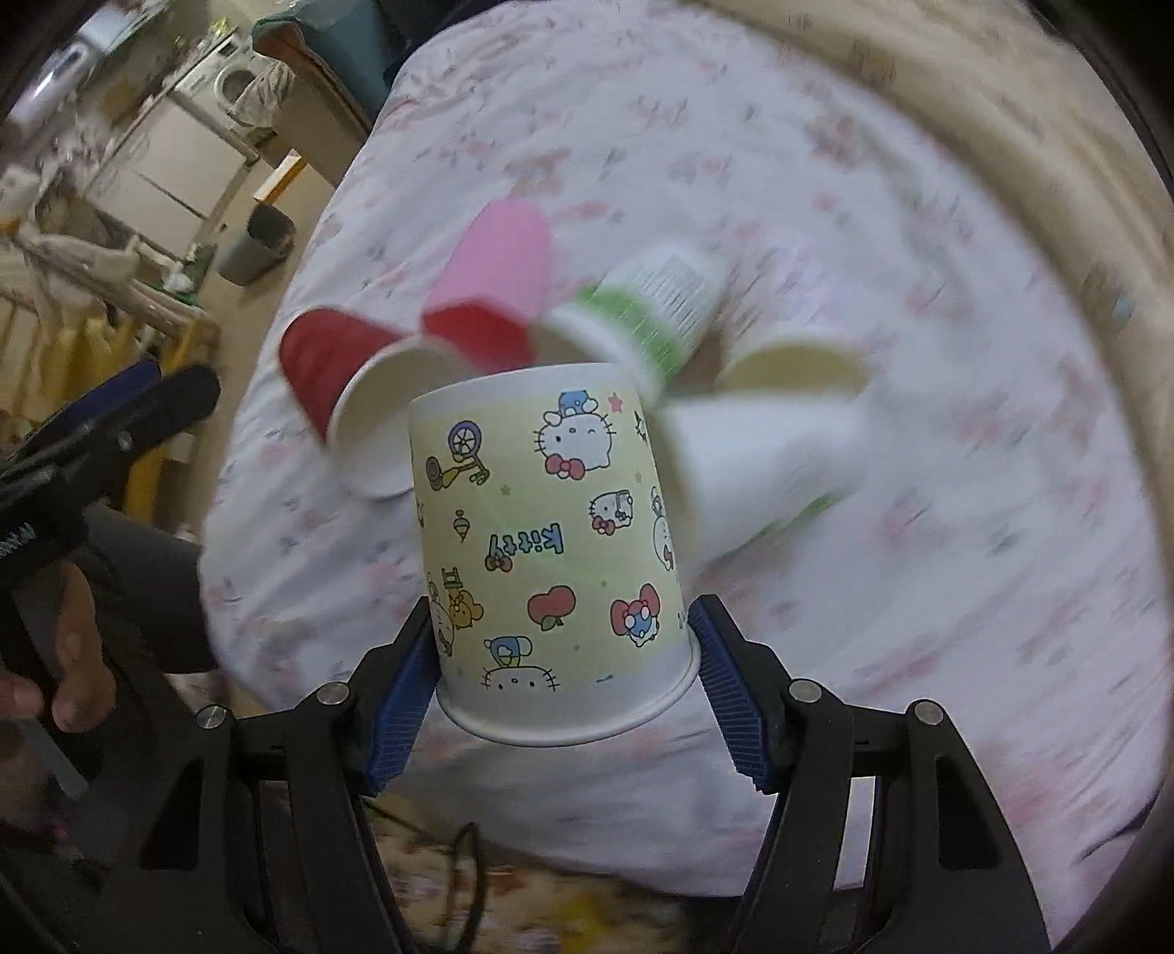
Query: Tallying items from right to left across the image, does the white cup at pixel x=748, y=465 get tallied before the cartoon cup at pixel x=564, y=641?
Result: yes
Query: If a caption for this image read 'the white cup at pixel x=748, y=465 is on the right, the cartoon cup at pixel x=564, y=641 is on the left', would the caption contain an error?
Result: no
